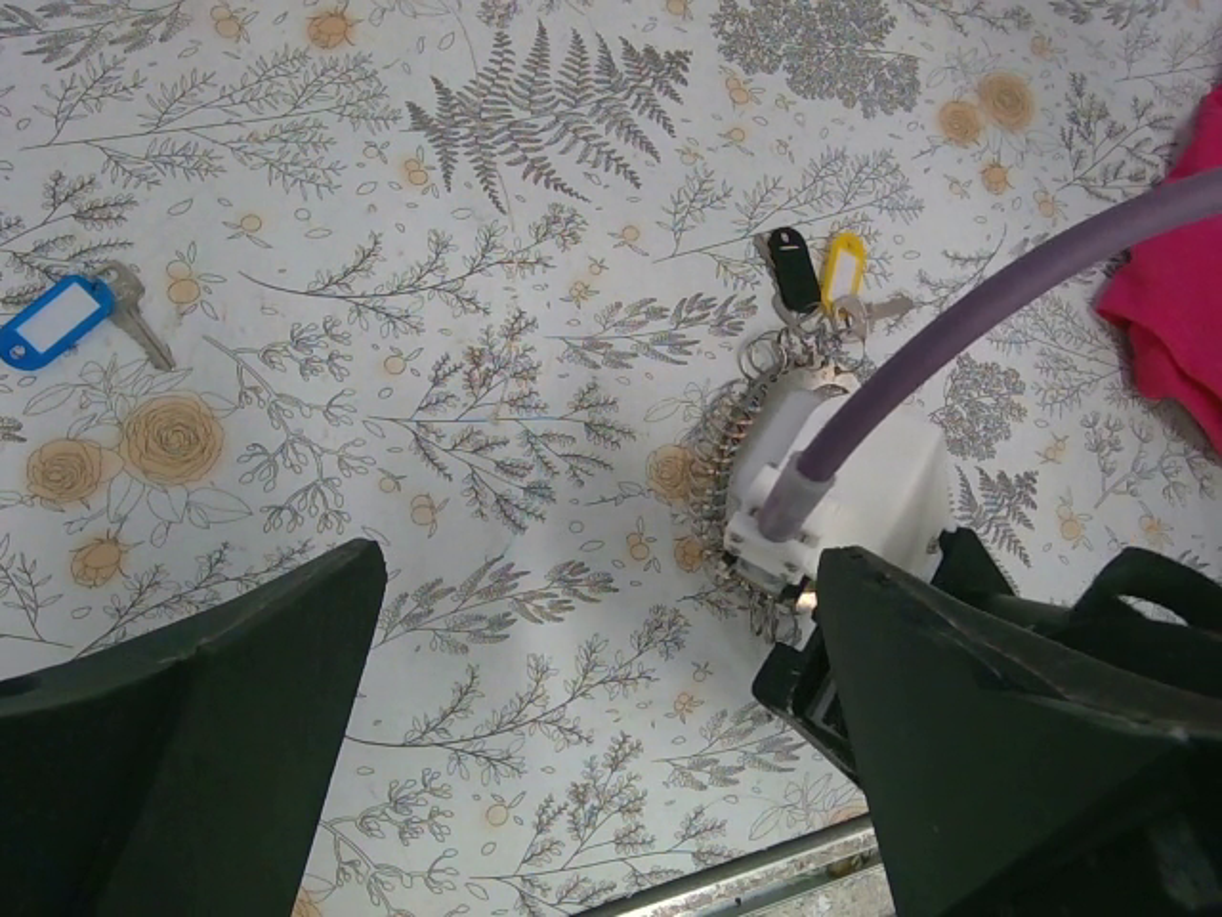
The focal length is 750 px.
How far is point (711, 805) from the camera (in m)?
0.339
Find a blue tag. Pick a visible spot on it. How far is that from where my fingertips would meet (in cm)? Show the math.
Where the fingertips would meet: at (596, 561), depth ≈ 14.9 cm
Blue tag: at (79, 304), depth ≈ 30.5 cm
Ahead = object depth - fingertip depth = 30.5 - 14.9 = 15.6 cm
Right of the fingertips ≈ -22.0 cm
Down from the fingertips ≈ -8.7 cm
Distance = √(ahead² + right² + down²) = √(15.6² + (-22.0)² + (-8.7)²) = 28.3 cm
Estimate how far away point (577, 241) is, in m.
0.367
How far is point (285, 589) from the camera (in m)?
0.111
